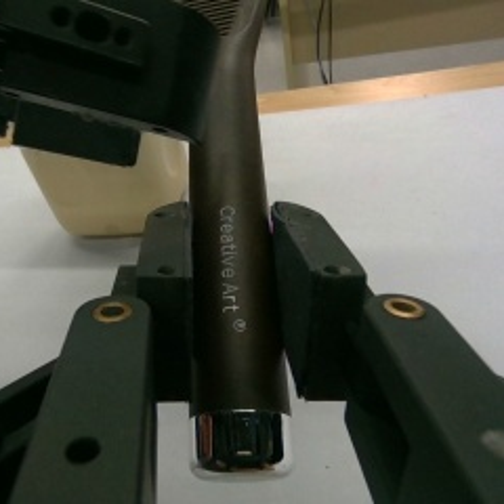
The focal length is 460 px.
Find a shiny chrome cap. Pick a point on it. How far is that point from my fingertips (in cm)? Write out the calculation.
Where the fingertips would meet: pixel (234, 278), depth ≈ 11.2 cm
Shiny chrome cap: pixel (240, 437), depth ≈ 7.4 cm
Forward = object depth - fingertip depth = 7.4 - 11.2 = -3.8 cm
Right of the fingertips ≈ -0.2 cm
Down from the fingertips ≈ 2.4 cm
Distance = √(forward² + right² + down²) = √((-3.8)² + (-0.2)² + 2.4²) = 4.5 cm
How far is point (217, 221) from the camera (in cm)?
8.9
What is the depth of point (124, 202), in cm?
27.6
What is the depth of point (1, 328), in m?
0.261
